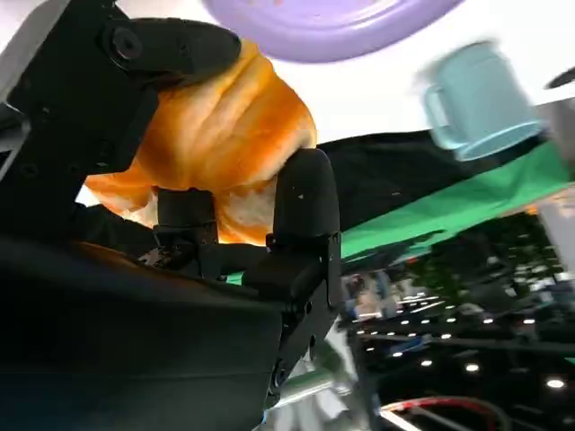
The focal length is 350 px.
(1) What is the depth value of the plate seen at (332, 21)?
Solution: 24.3 cm
(2) what is distance between the surface at (473, 100) and the plate seen at (332, 21)
Solution: 17.2 cm
(3) How far off is the surface at (414, 177) from whoever took this picture?
Solution: 89.6 cm
(4) Tell me how far into the scene the surface at (313, 78) sits, measured from the camera.
Solution: 32.3 cm
(5) How far is the surface at (434, 153) from me, looking through this camera?
Solution: 91.8 cm
(6) Tell me if the surface at (365, 124) is beyond 70 cm from the camera. (Y/N)
Solution: N
(7) Using depth, how far is the surface at (399, 106) from the surface at (440, 191)?
Solution: 54.9 cm
